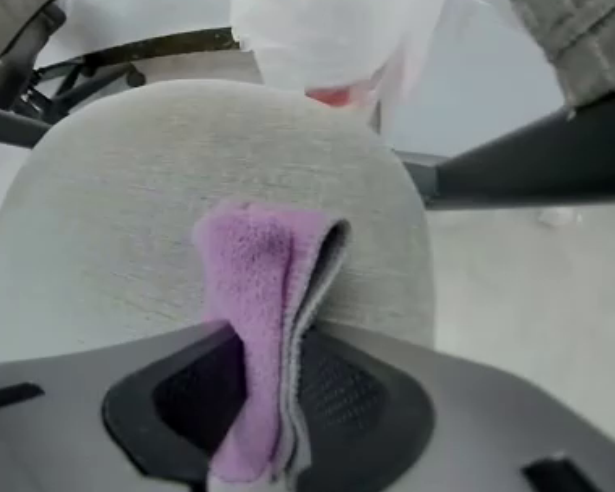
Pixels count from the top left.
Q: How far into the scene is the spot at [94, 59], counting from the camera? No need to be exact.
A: 63 centimeters
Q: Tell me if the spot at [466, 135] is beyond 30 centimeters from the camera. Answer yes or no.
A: Yes
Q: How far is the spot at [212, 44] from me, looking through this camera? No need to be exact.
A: 63 centimeters
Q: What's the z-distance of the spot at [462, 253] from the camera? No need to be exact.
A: 58 centimeters
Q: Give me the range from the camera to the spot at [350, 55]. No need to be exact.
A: 30 centimeters
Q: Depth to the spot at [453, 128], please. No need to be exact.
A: 49 centimeters
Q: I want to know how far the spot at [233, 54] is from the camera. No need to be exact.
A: 66 centimeters
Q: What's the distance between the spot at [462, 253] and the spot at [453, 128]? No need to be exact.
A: 30 centimeters
